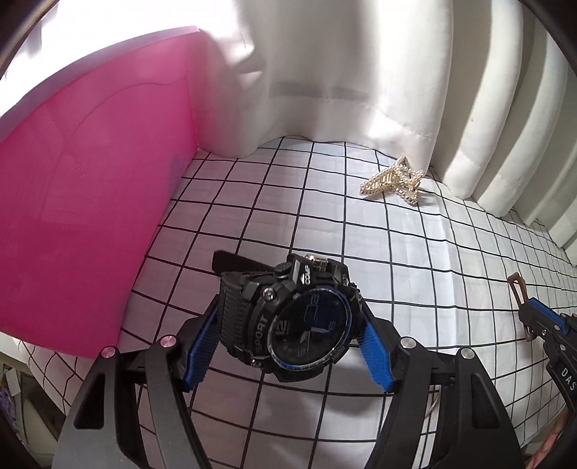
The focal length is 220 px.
The vector from the surface at <368, 338> to the surface at <147, 331> has a length of 17 cm.
From the camera's viewpoint, the farther of the surface at <475, 276> and the surface at <147, 331> is the surface at <475, 276>.
The surface at <316, 388> appears at a camera distance of 13 cm.
A straight line from the surface at <469, 194> to the surface at <475, 276> would be 13 cm long.
Checking the surface at <172, 242> against the surface at <202, 201>, the farther from the camera turns out to be the surface at <202, 201>.
The distance of the surface at <172, 242> from the surface at <202, 201> is about 6 cm.
As for the surface at <368, 338> and the surface at <469, 194>, the farther away is the surface at <469, 194>.
